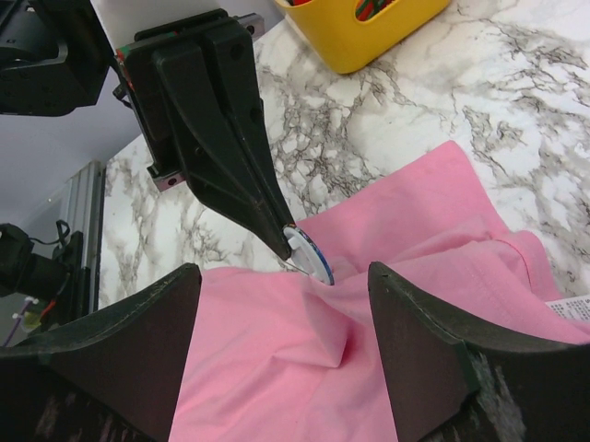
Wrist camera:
The distance from the camera to the brooch at [311, 255] minus the distance to the spot at pixel [431, 300] comes out to 0.091 meters.
The distance from the camera to the spot at pixel [400, 74] minus the distance to the spot at pixel [354, 224] comes out to 0.063 meters.
The distance from the camera to the spot at pixel [421, 49] minus the distance to the spot at pixel [139, 17] comes out to 0.263 meters.
